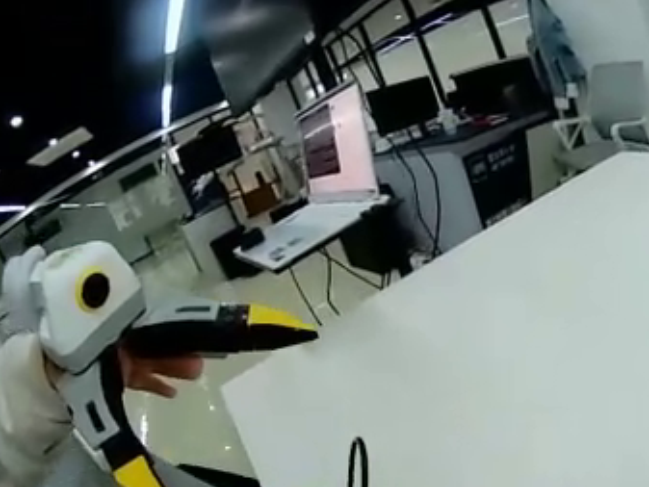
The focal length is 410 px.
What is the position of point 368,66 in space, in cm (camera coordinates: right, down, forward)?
(51.1, -222.3, 473.0)

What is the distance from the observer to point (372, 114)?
9.004 feet

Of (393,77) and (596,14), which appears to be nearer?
(596,14)

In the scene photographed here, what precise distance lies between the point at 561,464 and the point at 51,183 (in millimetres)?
6330

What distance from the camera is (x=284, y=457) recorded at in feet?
1.257

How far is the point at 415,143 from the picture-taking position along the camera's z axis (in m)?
2.489

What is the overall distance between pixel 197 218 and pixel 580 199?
3776mm

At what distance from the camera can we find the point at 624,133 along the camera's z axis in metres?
1.623

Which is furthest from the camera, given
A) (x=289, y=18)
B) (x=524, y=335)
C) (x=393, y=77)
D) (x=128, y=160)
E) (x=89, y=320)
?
(x=128, y=160)

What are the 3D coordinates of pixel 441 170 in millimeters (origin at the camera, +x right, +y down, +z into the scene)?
(652, -425, 2216)

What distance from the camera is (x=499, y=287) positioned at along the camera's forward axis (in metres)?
0.531

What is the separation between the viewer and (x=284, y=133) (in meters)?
4.736

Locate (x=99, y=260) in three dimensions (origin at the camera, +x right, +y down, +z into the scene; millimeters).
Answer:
(-138, 6, 224)

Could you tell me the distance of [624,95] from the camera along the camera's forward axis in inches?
66.49

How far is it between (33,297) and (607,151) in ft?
7.757

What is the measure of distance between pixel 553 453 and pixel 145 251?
5672mm

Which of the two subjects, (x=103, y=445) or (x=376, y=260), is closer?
(x=103, y=445)

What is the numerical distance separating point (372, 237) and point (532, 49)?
1635mm

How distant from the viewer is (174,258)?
5.080m

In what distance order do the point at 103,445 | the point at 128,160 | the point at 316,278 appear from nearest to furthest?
the point at 103,445 → the point at 316,278 → the point at 128,160

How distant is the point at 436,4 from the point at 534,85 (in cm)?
192.8

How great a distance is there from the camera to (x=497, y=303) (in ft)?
1.633

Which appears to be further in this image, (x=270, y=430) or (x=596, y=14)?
(x=596, y=14)
